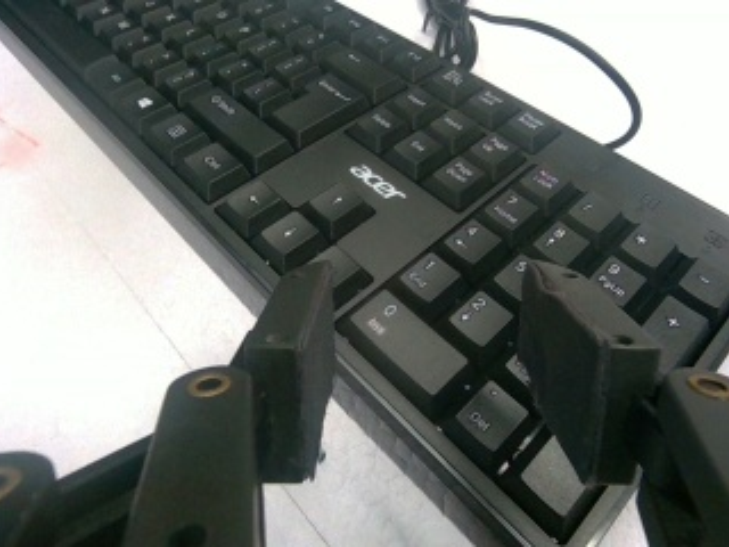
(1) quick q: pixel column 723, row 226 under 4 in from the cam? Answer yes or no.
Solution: no
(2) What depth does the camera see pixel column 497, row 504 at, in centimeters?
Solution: Pixel column 497, row 504 sits about 10.8 cm away.
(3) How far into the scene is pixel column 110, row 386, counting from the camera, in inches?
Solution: Pixel column 110, row 386 sits about 5.6 in away.
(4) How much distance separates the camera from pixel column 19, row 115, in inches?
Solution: Around 8.7 in.
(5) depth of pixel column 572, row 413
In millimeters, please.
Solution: About 77 mm.
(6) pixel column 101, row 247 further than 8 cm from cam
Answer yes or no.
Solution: yes
